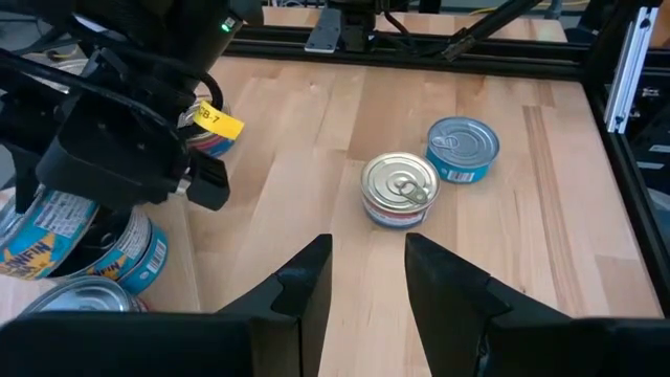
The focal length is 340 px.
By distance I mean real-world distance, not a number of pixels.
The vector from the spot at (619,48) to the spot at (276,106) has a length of 47.7 centimeters.
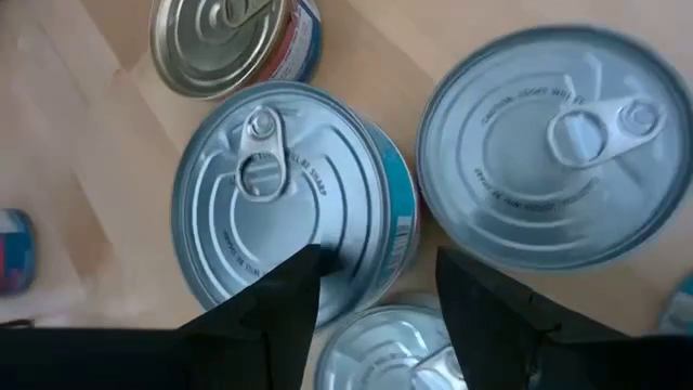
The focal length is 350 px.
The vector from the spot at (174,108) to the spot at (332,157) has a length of 17.8 centimeters.
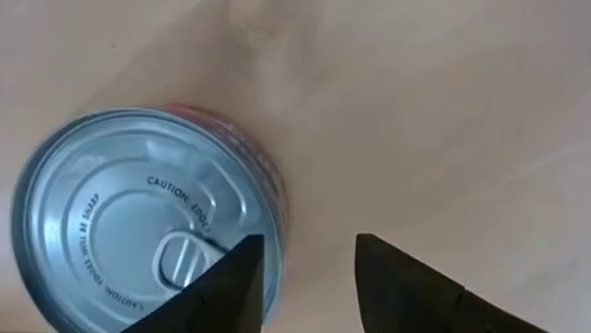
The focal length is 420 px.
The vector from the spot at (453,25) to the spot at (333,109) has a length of 4.4 centimeters.
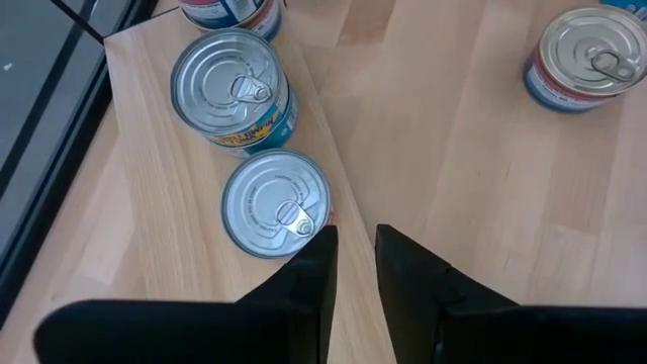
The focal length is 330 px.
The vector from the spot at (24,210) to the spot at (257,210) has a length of 28.0 centimeters.
